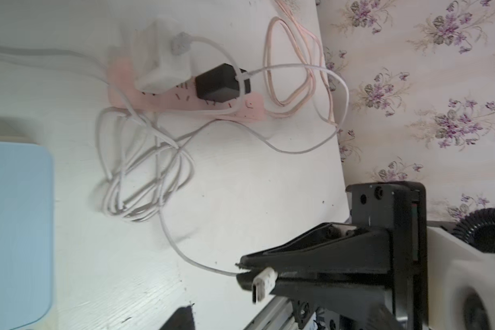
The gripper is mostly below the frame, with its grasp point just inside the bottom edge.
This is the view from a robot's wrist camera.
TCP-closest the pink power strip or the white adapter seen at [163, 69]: the white adapter
